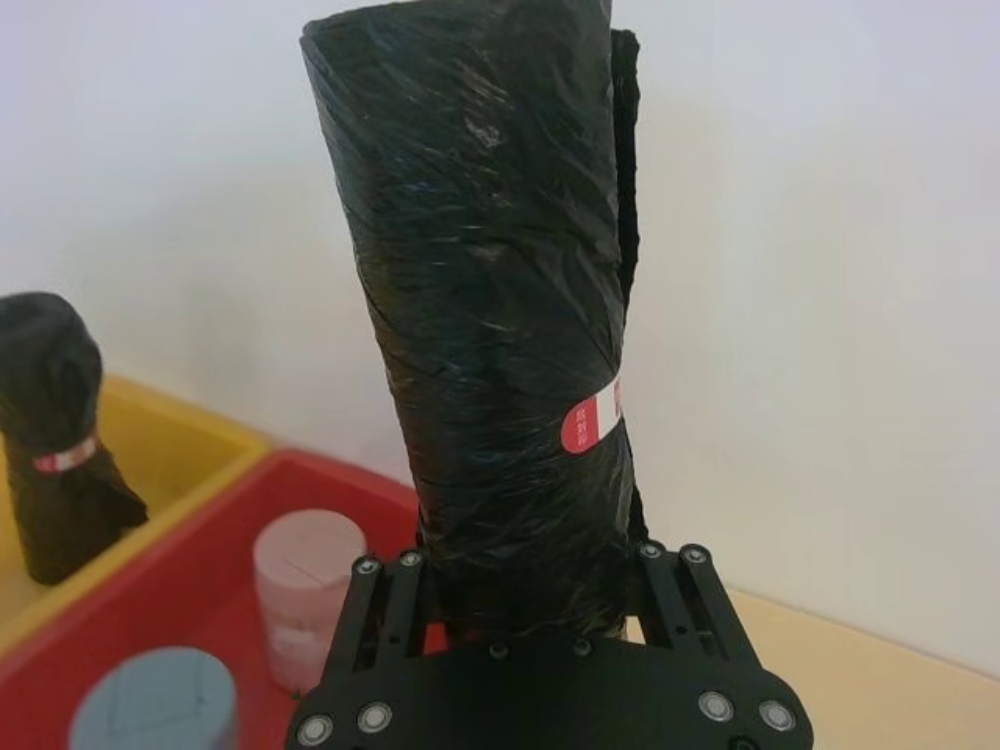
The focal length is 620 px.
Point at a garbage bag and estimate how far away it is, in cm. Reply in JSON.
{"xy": [466, 117], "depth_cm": 8.6}
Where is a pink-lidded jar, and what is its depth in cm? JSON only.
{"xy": [307, 550], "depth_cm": 27.8}
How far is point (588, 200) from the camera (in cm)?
10.0
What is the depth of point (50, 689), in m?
0.241
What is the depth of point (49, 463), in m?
0.292
